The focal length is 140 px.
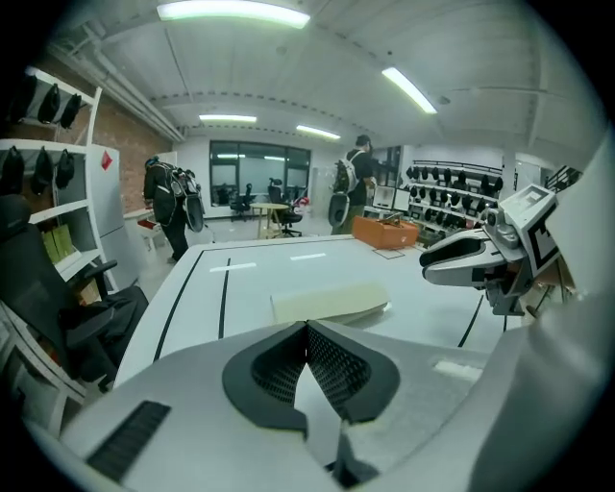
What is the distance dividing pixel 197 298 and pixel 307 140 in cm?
584.9

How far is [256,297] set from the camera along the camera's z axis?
0.213 m

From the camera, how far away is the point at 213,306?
18.1 centimetres

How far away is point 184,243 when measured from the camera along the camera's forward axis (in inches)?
58.49

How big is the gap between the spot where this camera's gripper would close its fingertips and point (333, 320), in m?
0.066

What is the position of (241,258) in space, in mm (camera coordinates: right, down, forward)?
(-156, 24, 328)

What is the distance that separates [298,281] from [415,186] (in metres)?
3.512

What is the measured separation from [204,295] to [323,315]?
186mm

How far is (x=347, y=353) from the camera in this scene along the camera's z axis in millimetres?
65

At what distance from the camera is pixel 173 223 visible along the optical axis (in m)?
1.288

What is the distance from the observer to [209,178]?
3.816 meters

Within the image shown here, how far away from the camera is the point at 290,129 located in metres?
3.656

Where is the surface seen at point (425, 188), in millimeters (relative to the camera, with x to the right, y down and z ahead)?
(2406, -1213, 2357)

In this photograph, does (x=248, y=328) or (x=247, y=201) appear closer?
(x=248, y=328)

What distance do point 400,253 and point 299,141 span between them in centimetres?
551.1

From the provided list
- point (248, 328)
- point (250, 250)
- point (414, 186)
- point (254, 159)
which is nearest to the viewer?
point (248, 328)

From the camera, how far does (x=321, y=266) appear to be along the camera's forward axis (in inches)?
12.72

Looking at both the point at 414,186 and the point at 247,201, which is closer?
the point at 414,186

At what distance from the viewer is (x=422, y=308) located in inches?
7.97

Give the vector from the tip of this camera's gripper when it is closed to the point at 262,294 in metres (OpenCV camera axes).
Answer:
(-0.079, 0.021, 0.110)

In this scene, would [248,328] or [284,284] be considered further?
[284,284]

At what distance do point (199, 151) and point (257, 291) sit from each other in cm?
538.5

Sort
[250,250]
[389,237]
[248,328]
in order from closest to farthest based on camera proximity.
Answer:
[248,328] → [250,250] → [389,237]

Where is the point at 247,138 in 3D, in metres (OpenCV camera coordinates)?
(-1.912, -3.509, 3.806)

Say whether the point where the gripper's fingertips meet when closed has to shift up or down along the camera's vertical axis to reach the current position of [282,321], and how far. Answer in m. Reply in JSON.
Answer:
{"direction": "down", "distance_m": 0.029}

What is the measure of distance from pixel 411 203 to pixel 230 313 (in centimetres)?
365.7

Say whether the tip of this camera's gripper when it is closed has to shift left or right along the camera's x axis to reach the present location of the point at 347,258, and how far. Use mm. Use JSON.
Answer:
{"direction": "right", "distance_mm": 98}
